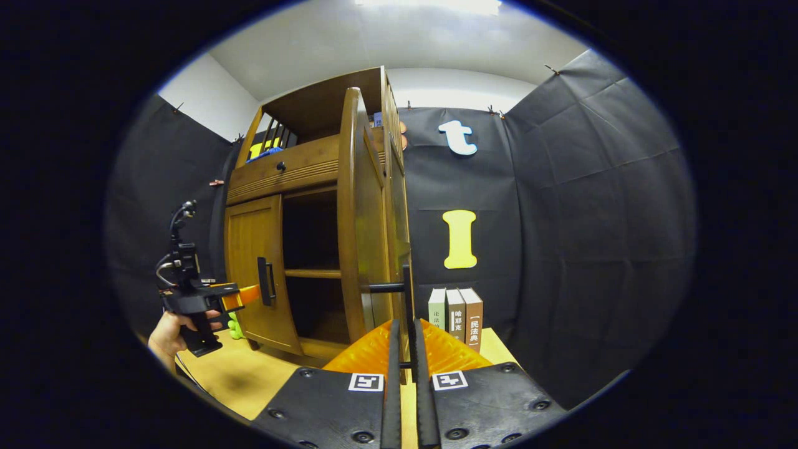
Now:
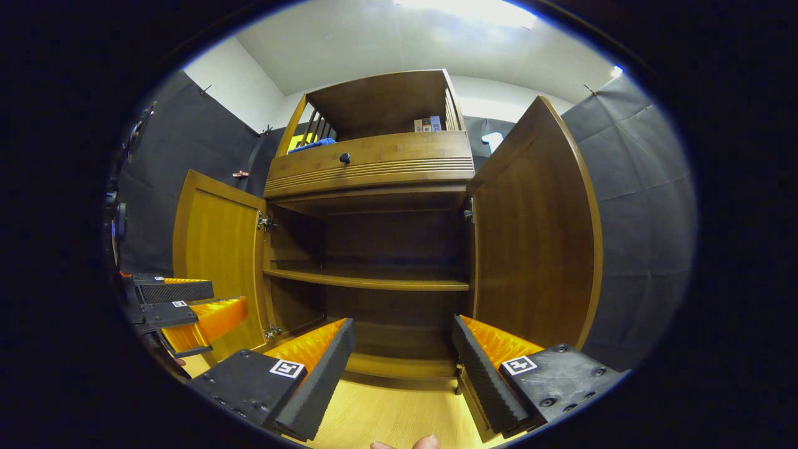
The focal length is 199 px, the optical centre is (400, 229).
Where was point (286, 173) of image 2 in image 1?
[241, 183]
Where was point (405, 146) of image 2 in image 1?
[328, 149]
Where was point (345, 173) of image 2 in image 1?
[282, 179]
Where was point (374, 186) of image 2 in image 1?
[303, 188]
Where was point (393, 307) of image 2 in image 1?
hidden
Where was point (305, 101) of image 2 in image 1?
[262, 112]
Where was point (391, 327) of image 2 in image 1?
hidden
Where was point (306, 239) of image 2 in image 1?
hidden
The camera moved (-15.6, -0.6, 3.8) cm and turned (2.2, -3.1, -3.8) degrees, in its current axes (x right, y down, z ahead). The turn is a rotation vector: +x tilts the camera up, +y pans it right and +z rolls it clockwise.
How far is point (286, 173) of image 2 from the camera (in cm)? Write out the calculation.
Same point in image 1: (241, 183)
Lens distortion: too large to triangulate
Estimated depth ≈ 48.4 cm
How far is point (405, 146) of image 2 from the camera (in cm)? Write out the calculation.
Same point in image 1: (328, 149)
Lens distortion: too large to triangulate
Estimated depth ≈ 43.2 cm
